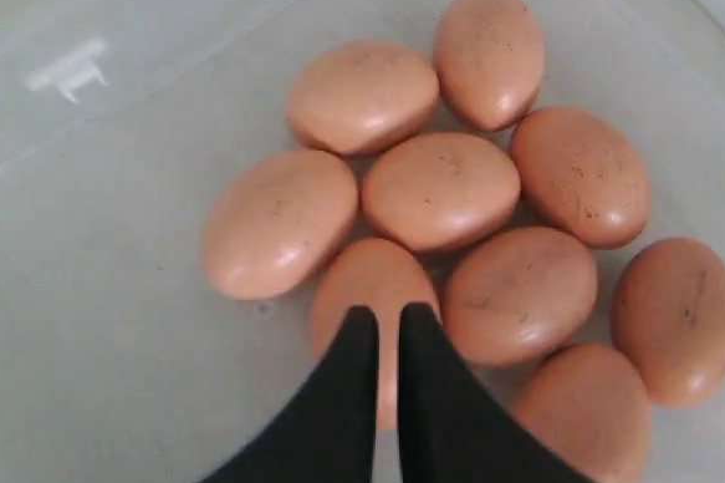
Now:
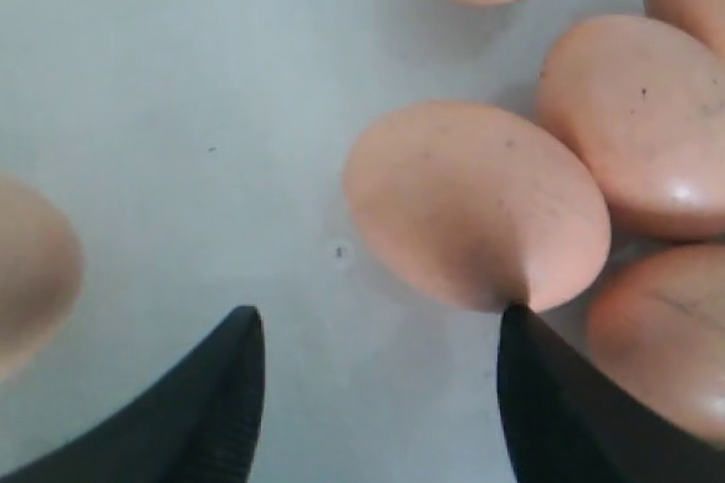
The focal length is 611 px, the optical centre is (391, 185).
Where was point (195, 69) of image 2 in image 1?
[148, 207]
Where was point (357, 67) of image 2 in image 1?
hidden
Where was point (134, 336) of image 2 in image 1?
[157, 396]
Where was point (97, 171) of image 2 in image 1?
[102, 296]
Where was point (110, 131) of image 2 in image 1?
[103, 267]
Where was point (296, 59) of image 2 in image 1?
[214, 179]
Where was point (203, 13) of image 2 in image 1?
[142, 168]
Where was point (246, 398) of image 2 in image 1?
on the gripper
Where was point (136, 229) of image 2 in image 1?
[138, 327]
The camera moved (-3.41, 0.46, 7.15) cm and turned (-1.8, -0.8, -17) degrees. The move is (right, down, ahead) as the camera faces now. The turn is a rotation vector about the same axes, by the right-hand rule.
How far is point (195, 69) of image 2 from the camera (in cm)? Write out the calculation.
Match in image 1: (148, 207)
Lens distortion: small
With the camera's turn undone = (148, 207) rotated by (1.8, 0.8, 17) degrees = (164, 118)
Disparity in y = 118 - 69 = 49 px
Pixels from centre = 118 - 185 = -67 px
Depth = (focal length * move down - pixels from centre * move ahead) / disparity = (611 * 0.46 - (-67) * 7.15) / 49 = (281.06 - (-479.05)) / 49 = 760.11 / 49 = 15.5 cm
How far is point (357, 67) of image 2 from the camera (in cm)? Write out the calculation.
Match in image 1: hidden, so can't triangulate
Depth ~ 16.5 cm
